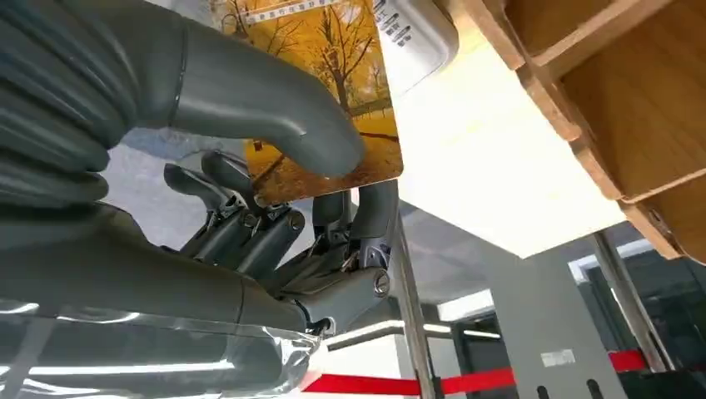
- How much farther from the viewer is the point at x=430, y=306 than the point at x=530, y=116?
- 338 centimetres.
- depth of the point at x=478, y=341
- Roughly 382 centimetres.
- What depth would a depth sensor at the camera report for the point at x=427, y=263?
- Close to 265 centimetres.
- Which sits further from the lens, the point at x=426, y=288 or the point at x=473, y=108?
- The point at x=426, y=288.
- How far is the point at x=538, y=211 from where the picture was taken?
- Maybe 39 centimetres.
